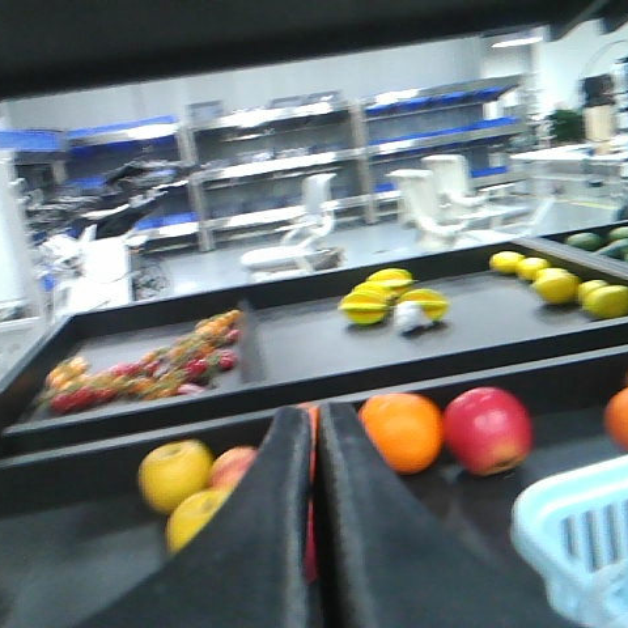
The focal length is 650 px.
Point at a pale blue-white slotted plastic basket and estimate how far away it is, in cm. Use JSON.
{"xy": [624, 535], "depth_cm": 44.3}
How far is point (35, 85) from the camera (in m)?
1.157
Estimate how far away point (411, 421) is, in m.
0.735
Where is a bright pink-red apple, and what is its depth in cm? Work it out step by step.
Position in the image: (488, 431)
Opposite edges: (444, 431), (531, 431)
Apparent size = 531 - 444 = 87 px
True size ≈ 9.4 cm
Distance from the camera = focal length × true size / apparent size = 650 × 9.4 / 87 = 70.2 cm
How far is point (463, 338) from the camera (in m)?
1.192
